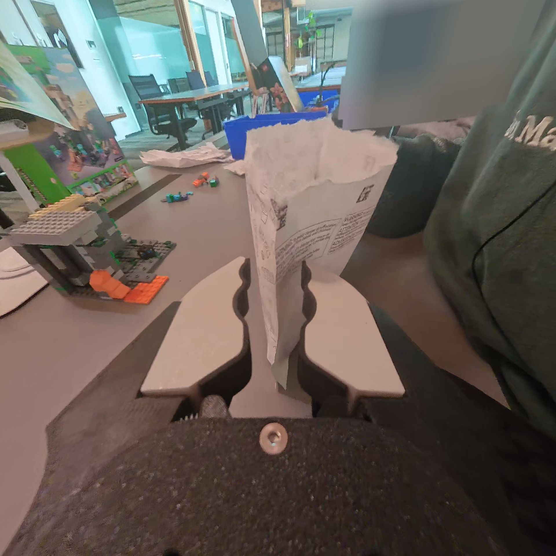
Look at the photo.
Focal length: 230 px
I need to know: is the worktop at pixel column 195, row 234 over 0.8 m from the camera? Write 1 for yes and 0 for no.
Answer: 0
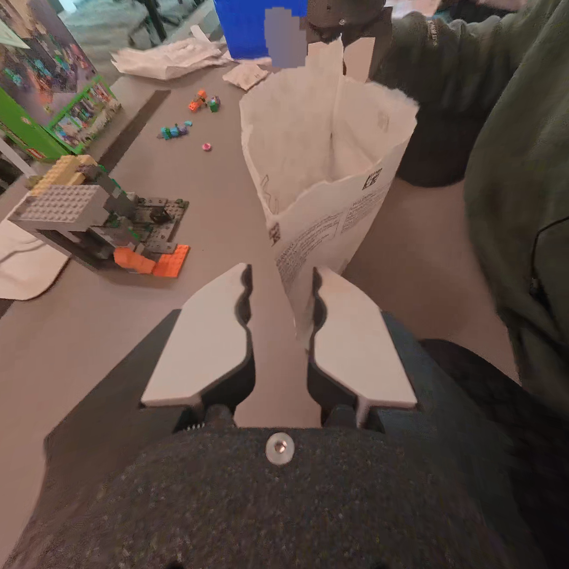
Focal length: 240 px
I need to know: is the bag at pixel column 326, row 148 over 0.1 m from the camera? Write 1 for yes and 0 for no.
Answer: 1
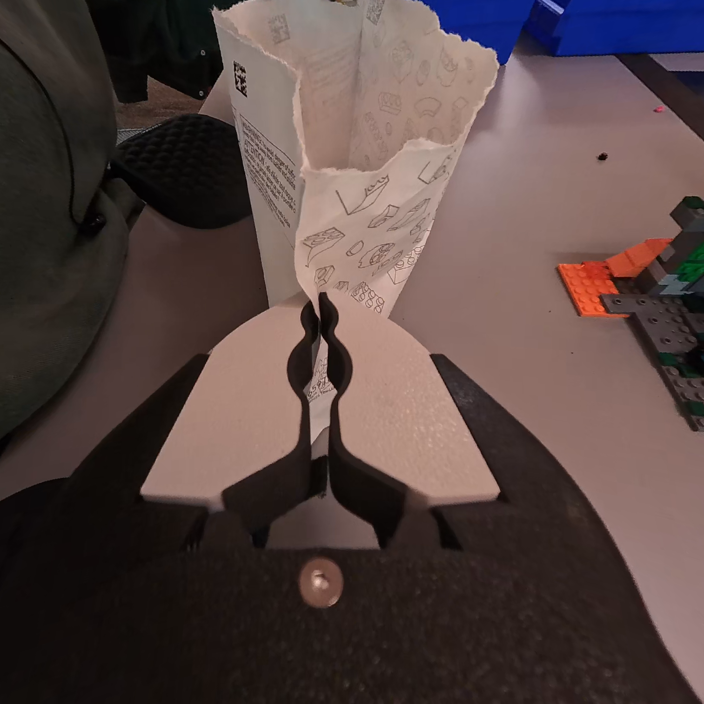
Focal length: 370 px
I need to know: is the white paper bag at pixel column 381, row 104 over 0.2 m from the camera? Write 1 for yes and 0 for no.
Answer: 0
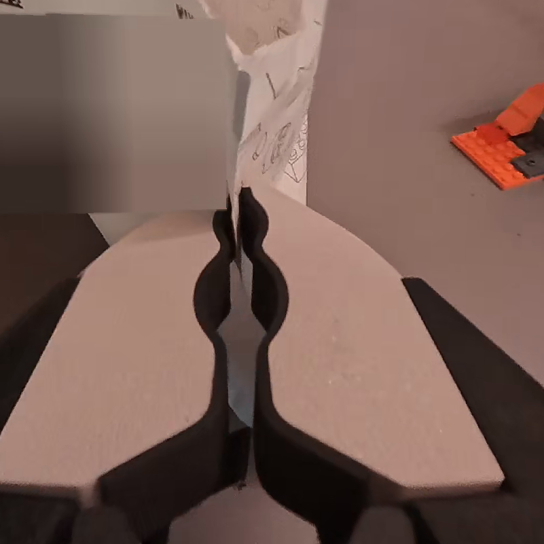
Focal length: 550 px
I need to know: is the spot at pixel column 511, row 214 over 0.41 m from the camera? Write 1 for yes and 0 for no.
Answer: 0
